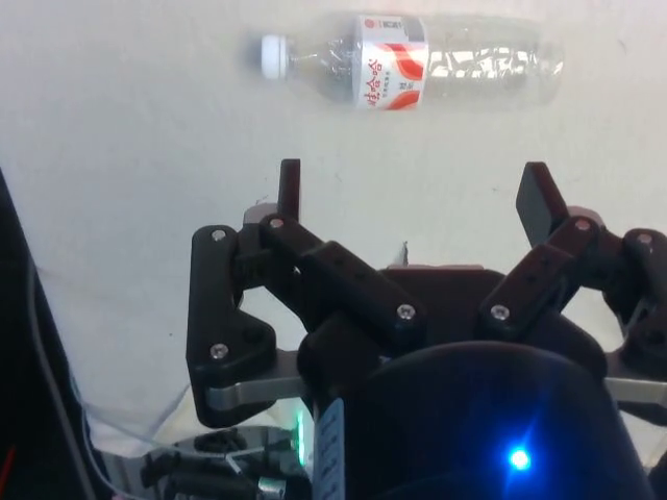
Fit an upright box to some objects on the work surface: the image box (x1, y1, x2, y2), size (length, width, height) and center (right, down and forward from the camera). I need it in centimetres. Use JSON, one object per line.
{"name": "clear plastic bottle", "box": [262, 15, 563, 110], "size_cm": [23.0, 7.9, 6.3], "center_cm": [6.2, -13.9, 50.1]}

